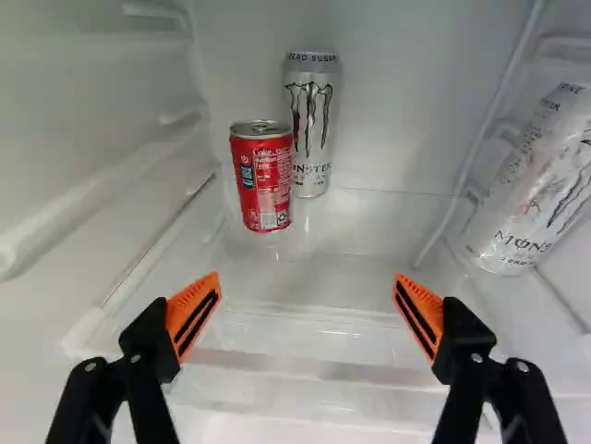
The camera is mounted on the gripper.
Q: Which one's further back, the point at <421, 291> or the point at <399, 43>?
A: The point at <399, 43>.
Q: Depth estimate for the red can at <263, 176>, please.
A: 7.6 in.
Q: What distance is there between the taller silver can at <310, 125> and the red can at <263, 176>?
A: 3.3 in.
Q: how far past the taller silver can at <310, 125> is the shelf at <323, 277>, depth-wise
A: 6.6 in.
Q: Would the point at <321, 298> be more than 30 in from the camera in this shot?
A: No.
